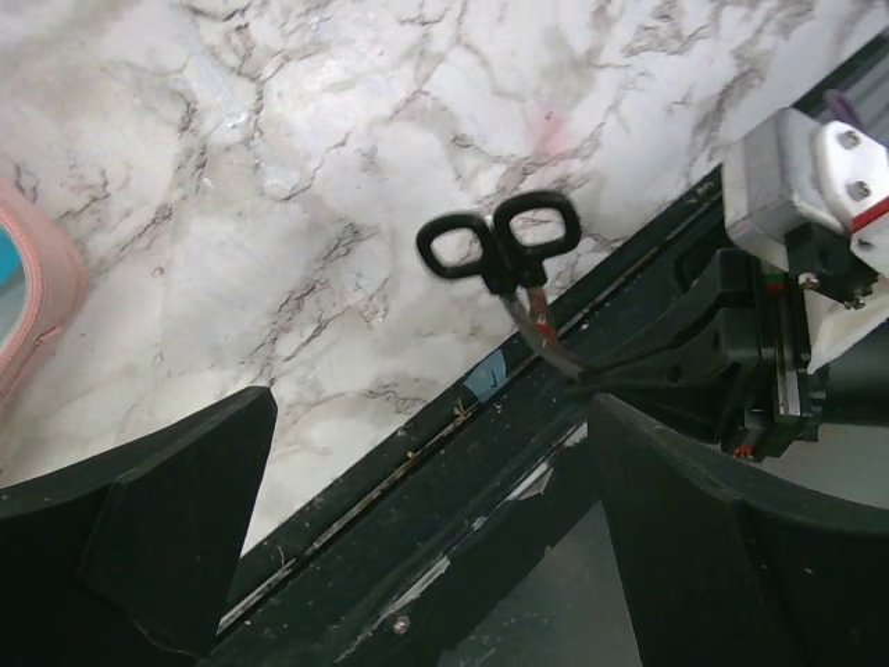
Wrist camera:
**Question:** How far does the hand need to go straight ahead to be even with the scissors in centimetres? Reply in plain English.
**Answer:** It's 8.4 centimeters.

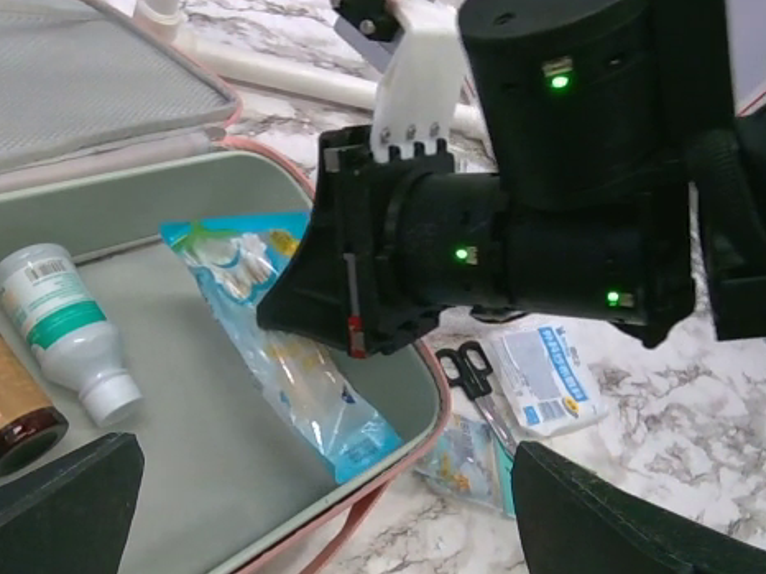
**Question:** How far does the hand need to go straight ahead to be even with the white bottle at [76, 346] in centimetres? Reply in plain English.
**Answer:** It's 14.5 centimeters.

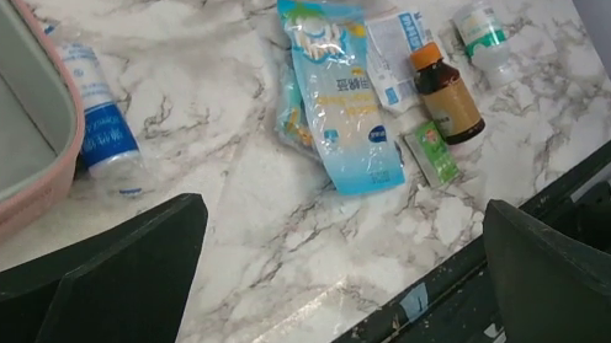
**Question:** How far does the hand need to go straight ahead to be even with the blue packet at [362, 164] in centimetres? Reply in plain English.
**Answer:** It's 17.2 centimeters.

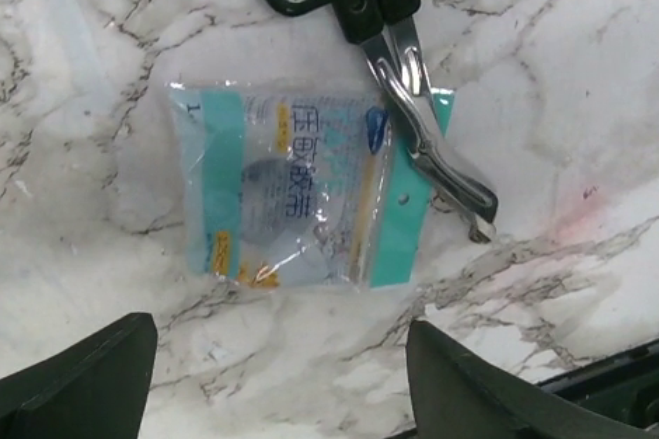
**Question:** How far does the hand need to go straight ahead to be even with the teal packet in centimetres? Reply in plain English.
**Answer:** It's 5.4 centimeters.

